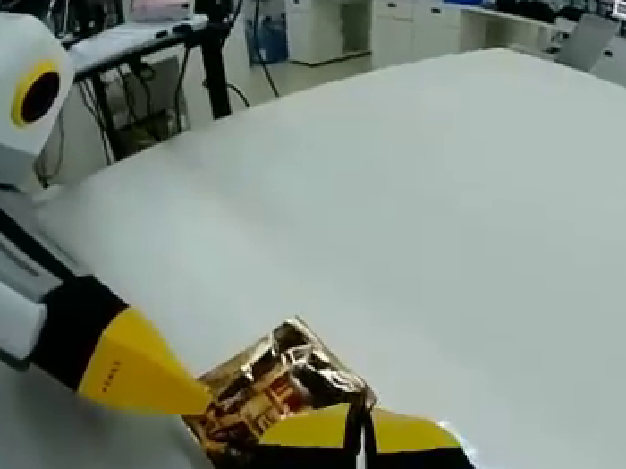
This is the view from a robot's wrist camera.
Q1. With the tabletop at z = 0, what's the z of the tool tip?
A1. 4.1 cm

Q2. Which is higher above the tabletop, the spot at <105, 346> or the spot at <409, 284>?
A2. the spot at <105, 346>

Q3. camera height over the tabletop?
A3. 16.5 cm

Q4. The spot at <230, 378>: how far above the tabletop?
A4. 4.1 cm

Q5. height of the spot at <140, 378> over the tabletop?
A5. 6.6 cm

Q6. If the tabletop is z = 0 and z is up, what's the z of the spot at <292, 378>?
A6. 4.1 cm

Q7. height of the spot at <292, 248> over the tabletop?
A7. 0.0 cm

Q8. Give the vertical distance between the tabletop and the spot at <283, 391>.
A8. 4.0 cm

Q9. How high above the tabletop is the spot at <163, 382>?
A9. 6.0 cm

